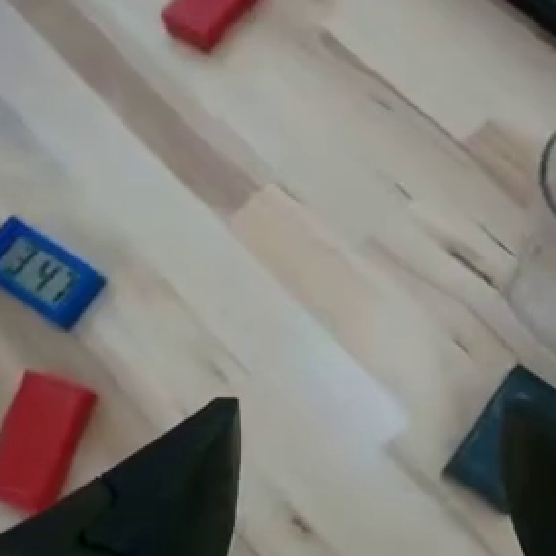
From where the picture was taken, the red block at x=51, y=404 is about 12 in away.
